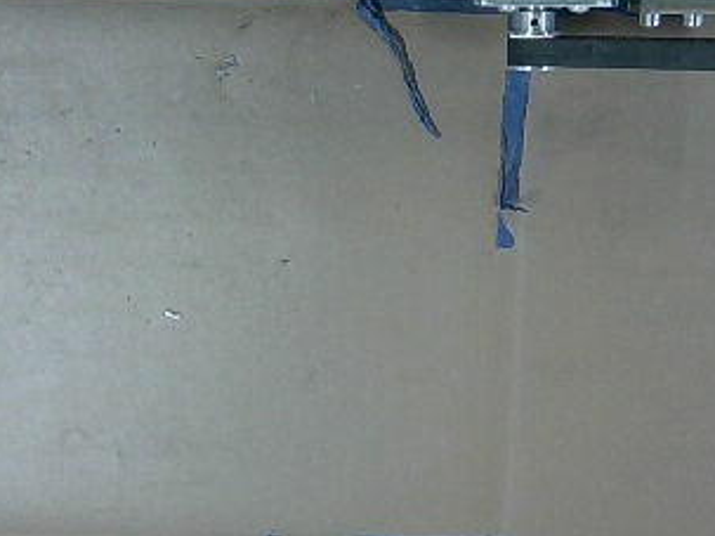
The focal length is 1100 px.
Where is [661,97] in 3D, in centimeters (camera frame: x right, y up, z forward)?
(12.4, 6.9, 43.8)

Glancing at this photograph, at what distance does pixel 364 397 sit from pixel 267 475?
5.5 centimetres

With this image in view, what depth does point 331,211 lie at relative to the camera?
45.8 cm

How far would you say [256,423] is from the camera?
1.587ft

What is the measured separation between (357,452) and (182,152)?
0.489ft

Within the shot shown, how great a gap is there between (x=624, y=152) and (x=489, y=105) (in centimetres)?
5.9

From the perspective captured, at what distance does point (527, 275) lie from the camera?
46.0cm

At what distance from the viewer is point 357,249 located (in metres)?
0.462

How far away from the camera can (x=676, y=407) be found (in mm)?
471

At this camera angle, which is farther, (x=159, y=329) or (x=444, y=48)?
(x=159, y=329)

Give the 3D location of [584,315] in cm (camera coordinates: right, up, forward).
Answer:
(9.6, -2.0, 46.3)

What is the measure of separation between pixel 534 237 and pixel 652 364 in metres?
0.076

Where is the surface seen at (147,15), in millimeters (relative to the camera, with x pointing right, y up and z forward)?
(-84, 101, 443)

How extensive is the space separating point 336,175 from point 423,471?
136mm

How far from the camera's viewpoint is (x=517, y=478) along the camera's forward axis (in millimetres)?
483

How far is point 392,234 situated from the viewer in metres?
0.459

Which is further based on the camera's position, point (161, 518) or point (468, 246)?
point (161, 518)

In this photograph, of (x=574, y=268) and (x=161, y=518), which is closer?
(x=574, y=268)

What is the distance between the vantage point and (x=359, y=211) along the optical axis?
458 millimetres

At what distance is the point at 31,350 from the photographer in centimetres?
48.1
